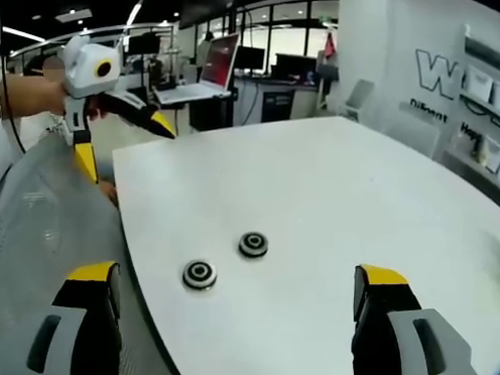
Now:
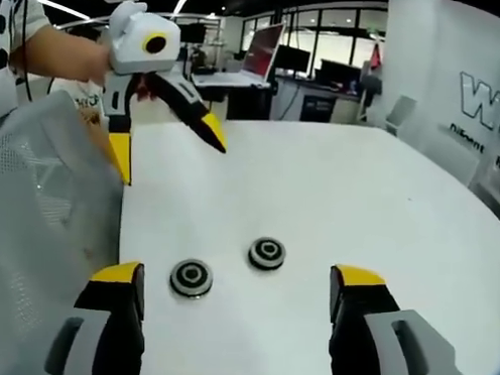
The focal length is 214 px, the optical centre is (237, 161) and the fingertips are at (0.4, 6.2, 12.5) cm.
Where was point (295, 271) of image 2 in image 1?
[279, 255]
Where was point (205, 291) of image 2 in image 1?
[211, 283]
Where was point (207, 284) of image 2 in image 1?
[212, 277]
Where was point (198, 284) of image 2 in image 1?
[205, 278]
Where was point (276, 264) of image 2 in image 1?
[262, 252]
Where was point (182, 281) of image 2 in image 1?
[193, 277]
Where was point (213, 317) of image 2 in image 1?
[222, 301]
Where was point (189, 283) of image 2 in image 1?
[198, 278]
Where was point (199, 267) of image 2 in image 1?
[204, 265]
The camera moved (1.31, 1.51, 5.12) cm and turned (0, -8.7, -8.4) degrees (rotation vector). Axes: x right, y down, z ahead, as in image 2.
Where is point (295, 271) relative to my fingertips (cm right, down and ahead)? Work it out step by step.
In image 1: (279, 255)
Lens distortion: too large to triangulate
Depth by eye ≈ 22.6 cm
Right of the camera ≈ 7.0 cm
Down from the camera ≈ 13.3 cm
Offset = (right, down, depth) - fingertips = (7.0, 13.3, 22.6) - (0.4, 6.2, 12.5) = (6.6, 7.1, 10.1) cm
Between the fingers? no
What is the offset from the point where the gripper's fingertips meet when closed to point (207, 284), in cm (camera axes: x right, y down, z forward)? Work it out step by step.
In image 1: (212, 277)
Lens distortion: too large to triangulate
Depth by eye ≈ 18.3 cm
Right of the camera ≈ -3.0 cm
Down from the camera ≈ 12.1 cm
Offset = (right, down, depth) - fingertips = (-3.0, 12.1, 18.3) - (0.4, 6.2, 12.5) = (-3.4, 5.9, 5.8) cm
Between the fingers? no
